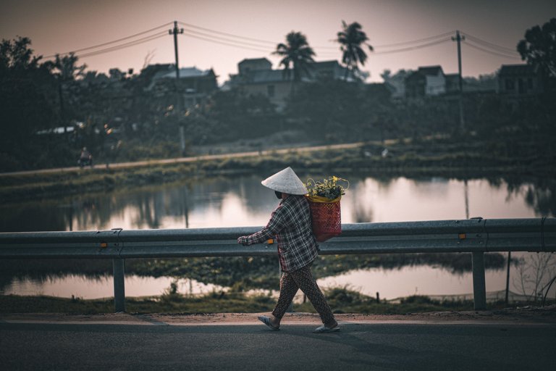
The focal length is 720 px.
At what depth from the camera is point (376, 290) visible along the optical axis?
15.6 m

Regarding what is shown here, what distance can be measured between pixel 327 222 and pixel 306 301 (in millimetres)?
6001

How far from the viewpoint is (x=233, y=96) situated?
7669 centimetres

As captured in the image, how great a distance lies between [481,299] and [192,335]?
10.9 ft

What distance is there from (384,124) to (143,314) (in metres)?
61.4

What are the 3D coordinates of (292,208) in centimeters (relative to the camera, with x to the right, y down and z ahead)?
(15, 23, 735)

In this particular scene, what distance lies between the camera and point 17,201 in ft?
118

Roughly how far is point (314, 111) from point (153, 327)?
68.0 m

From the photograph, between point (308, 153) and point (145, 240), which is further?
point (308, 153)

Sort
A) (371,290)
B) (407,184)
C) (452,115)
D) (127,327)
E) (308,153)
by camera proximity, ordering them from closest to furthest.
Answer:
(127,327)
(371,290)
(407,184)
(308,153)
(452,115)

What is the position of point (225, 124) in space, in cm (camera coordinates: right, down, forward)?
(-531, -612, 7294)

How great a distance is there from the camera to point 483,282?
8148mm

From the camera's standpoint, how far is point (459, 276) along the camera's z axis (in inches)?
693

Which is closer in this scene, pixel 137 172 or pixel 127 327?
pixel 127 327

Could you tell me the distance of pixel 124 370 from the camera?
6395 mm

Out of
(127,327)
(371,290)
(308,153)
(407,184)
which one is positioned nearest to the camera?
(127,327)

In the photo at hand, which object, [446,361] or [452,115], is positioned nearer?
[446,361]

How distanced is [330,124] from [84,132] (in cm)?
2860

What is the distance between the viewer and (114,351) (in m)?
7.02

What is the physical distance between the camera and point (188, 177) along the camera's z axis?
167 ft

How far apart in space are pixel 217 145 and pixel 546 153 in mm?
32138

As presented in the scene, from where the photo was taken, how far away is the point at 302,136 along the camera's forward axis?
73.9 m

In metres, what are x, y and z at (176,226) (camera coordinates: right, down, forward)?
(-3.98, 1.60, 28.22)
